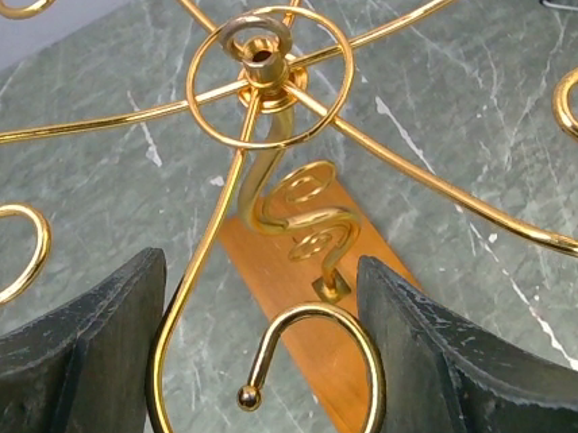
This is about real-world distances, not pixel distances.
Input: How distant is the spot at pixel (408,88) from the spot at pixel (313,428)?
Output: 328 mm
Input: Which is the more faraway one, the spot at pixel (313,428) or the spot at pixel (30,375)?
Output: the spot at pixel (313,428)
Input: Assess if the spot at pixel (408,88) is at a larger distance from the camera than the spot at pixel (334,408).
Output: yes
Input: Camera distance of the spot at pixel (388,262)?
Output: 451 mm
